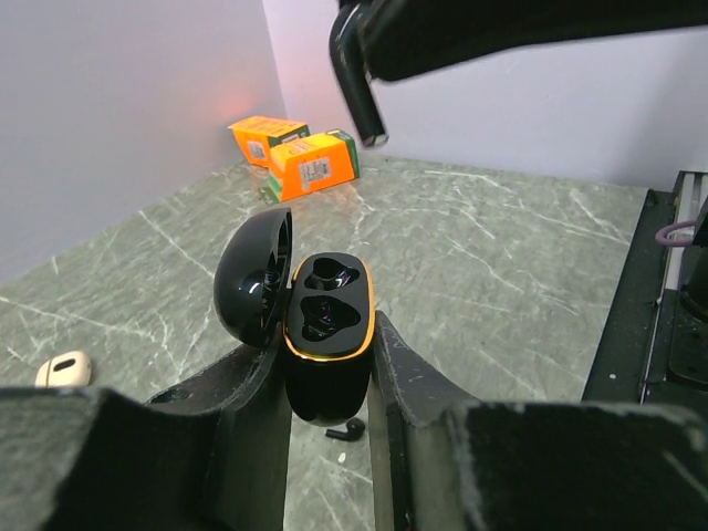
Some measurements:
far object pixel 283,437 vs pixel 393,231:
pixel 393,231
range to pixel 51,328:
49.7 centimetres
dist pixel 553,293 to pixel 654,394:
13.0 centimetres
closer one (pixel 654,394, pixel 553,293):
pixel 654,394
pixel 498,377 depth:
35.6 centimetres
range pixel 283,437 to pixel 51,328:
51.1 centimetres
